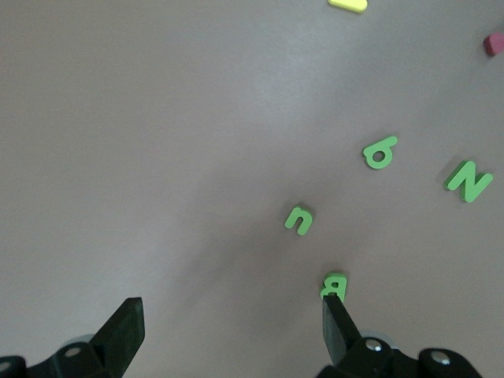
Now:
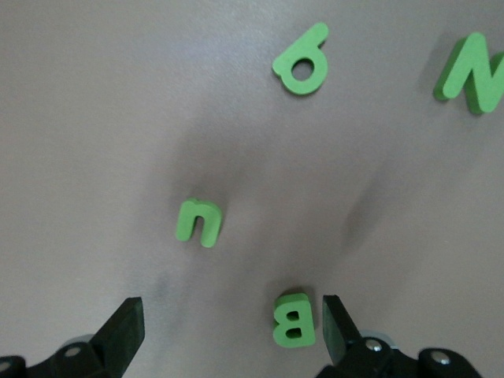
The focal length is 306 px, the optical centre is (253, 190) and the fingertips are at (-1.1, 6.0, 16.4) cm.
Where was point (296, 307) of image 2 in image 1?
[338, 280]
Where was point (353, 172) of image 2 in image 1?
[389, 213]
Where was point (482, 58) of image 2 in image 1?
[472, 174]
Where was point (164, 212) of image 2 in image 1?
[281, 209]
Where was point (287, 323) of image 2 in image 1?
[330, 288]
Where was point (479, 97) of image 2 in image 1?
[466, 193]
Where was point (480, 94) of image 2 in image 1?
[467, 192]
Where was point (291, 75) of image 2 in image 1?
[372, 157]
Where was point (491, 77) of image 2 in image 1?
[474, 185]
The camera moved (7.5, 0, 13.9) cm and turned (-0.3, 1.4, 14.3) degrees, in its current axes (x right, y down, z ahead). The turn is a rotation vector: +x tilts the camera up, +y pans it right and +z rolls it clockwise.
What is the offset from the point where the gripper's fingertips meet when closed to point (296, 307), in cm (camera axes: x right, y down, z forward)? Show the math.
Same point in image 1: (338, 280)
Lens distortion: small
Corrected for the turn = (338, 280) rotated by (0.3, -1.4, -14.3) degrees = (349, 255)
Shift in x = 349 − 296 = 53 px
Pixels from centre = 349 − 253 = 96 px
Depth = (focal length × move right − pixels from centre × move ahead) / shift = (306 × 7.5 − 96 × 13.9) / 53 = (2295 − 1334.4) / 53 = 960.6 / 53 = 18.1 cm
Right of the camera = (x − centre x) × depth / focal length = (296 − 253) × 18.1 / 306 = 2.5 cm
Down from the camera = (y − centre y) × depth / focal length = (307 − 190) × 18.1 / 306 = 6.9 cm
From the fingertips = (right, down, depth) − fingertips = (2.5, 6.9, 18.1) − (-1.1, 6.0, 16.4) = (3.6, 0.9, 1.7) cm
Between the fingers? no
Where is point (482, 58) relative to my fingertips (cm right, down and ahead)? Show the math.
Same point in image 1: (472, 174)
Lens distortion: small
Corrected for the turn = (472, 174) rotated by (0.3, -1.4, -14.3) degrees = (450, 121)
Shift in y = 121 − 58 = 63 px
Pixels from centre = 121 − 190 = -69 px
Depth = (focal length × move down − pixels from centre × move ahead) / shift = (306 × 0 − (-69) × 13.9) / 63 = (0 − (-959.1)) / 63 = 959.1 / 63 = 15.2 cm
Right of the camera = (x − centre x) × depth / focal length = (482 − 253) × 15.2 / 306 = 11.4 cm
Down from the camera = (y − centre y) × depth / focal length = (58 − 190) × 15.2 / 306 = -6.6 cm
From the fingertips = (right, down, depth) − fingertips = (11.4, -6.6, 15.2) − (-1.1, 6.0, 16.4) = (12.5, -12.6, -1.2) cm
Between the fingers? no
